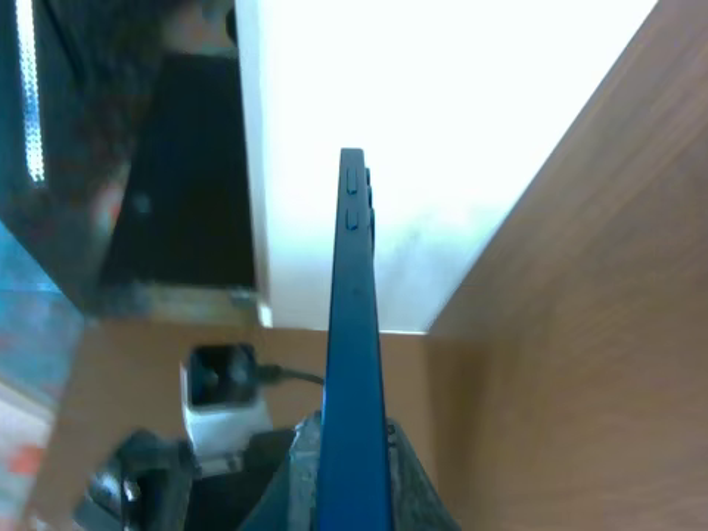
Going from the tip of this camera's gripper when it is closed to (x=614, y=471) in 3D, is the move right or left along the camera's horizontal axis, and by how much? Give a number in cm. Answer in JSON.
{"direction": "right", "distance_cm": 23.6}

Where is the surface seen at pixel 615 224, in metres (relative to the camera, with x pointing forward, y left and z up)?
(0.459, -0.255, 0.040)

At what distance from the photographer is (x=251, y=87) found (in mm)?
522

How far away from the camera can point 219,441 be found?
295mm

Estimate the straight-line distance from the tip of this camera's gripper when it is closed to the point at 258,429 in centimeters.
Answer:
22.8

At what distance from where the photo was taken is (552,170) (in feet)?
1.93

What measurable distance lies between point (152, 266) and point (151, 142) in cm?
23.3

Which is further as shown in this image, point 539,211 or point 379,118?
point 539,211

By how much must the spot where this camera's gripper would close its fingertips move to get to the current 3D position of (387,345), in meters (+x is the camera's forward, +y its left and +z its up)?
(1.005, -0.075, -0.150)

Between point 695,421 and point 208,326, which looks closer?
point 695,421

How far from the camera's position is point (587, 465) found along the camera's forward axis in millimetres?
469

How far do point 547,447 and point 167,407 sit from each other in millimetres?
666

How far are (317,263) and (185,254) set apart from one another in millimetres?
250

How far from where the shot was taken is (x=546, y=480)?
0.54 metres

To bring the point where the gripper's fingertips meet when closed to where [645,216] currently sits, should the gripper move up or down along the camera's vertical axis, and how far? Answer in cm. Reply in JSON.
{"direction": "up", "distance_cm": 7.9}

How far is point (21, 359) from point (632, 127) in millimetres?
1371

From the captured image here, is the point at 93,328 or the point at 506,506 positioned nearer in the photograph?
the point at 506,506

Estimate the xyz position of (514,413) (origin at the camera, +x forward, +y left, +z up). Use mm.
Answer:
(632, -213, -197)

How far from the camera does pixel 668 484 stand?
36.9cm

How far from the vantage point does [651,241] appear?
411 millimetres

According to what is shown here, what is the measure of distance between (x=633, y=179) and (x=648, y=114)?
2.32 inches

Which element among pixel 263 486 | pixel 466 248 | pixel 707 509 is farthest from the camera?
pixel 466 248

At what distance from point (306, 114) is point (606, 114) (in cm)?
32.5

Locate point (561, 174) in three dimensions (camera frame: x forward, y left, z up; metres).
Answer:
(0.564, -0.247, 0.108)

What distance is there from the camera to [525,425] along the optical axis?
0.60 m

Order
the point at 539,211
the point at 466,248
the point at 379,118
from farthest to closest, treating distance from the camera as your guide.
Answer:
the point at 466,248 > the point at 539,211 > the point at 379,118

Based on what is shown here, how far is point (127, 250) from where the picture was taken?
87.7 cm
